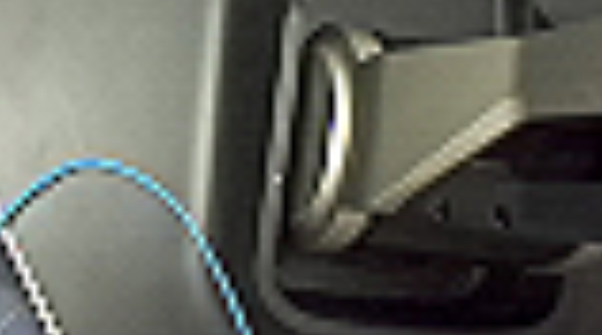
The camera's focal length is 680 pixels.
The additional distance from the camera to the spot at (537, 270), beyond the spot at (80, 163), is 2.8 inches.
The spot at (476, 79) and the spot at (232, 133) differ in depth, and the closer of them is the spot at (476, 79).
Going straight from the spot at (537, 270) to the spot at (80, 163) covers 11.3 inches.
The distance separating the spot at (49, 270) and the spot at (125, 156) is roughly 3.0 inches.
